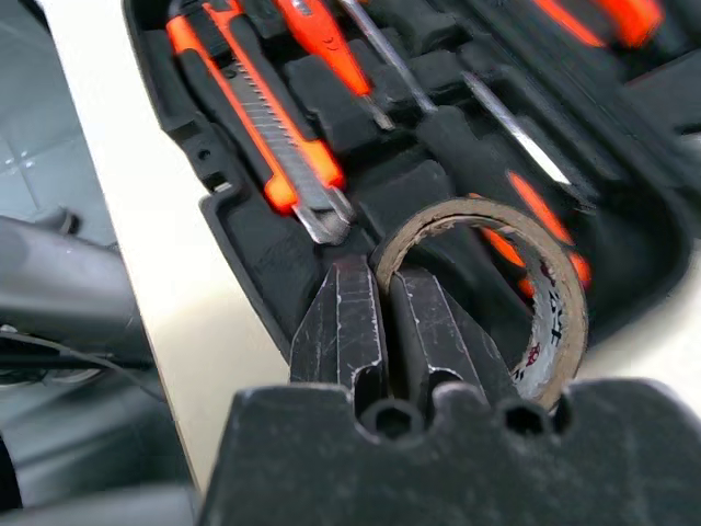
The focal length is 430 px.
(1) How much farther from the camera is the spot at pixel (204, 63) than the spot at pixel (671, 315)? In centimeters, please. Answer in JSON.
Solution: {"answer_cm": 3.3}
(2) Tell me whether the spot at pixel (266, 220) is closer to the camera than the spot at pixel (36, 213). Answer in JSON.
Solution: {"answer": true}
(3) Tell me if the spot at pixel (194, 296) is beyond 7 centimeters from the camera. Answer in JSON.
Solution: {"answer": true}
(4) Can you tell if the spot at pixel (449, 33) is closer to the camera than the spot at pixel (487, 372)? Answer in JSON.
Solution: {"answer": false}
